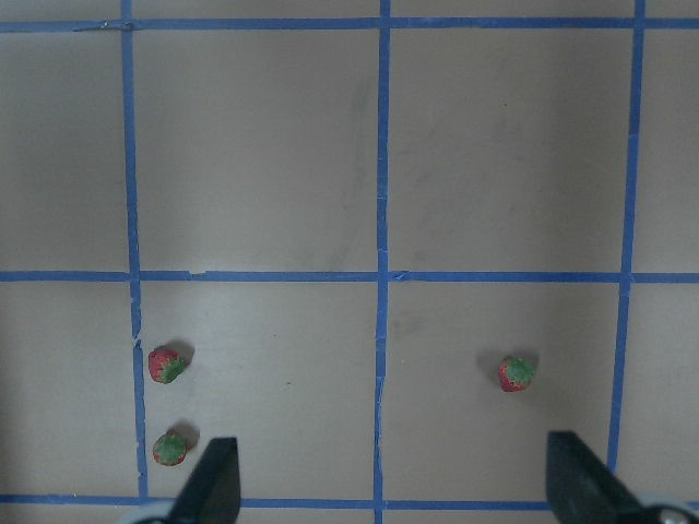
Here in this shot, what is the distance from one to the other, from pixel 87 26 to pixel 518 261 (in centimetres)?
46.2

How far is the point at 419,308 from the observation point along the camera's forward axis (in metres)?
0.50

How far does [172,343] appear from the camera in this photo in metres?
0.51

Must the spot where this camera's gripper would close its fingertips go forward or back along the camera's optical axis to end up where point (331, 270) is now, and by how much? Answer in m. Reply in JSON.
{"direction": "forward", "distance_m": 0.335}

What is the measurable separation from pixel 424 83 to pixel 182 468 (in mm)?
453

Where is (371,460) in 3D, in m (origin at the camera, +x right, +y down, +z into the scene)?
(0.021, 0.201, 0.518)

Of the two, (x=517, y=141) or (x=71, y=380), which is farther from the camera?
(x=71, y=380)

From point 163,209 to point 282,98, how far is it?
0.16m

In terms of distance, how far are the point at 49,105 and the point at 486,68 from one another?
0.41 meters

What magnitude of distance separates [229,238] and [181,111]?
5.00 inches

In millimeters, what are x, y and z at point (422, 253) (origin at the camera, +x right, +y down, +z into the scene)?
(69, -9, 492)

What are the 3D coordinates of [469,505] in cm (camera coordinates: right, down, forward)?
(12.2, 25.1, 52.3)

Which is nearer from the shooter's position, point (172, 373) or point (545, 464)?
point (172, 373)

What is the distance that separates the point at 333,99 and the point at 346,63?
0.04 metres

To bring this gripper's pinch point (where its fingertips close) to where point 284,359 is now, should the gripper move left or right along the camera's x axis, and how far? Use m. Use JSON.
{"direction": "left", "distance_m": 0.079}

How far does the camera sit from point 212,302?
50.0 centimetres

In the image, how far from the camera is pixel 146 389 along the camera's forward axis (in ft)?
1.68

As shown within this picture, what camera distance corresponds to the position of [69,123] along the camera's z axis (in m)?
0.48

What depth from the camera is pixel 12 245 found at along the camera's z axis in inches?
19.51

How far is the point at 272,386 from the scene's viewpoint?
51.0 centimetres

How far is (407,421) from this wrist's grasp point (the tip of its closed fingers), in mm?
370

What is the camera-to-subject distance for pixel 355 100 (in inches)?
18.71

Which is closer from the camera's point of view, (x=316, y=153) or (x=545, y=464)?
(x=316, y=153)

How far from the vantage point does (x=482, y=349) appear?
503mm

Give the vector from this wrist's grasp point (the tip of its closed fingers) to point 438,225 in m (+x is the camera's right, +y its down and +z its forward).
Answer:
(0.072, -0.094, 0.328)
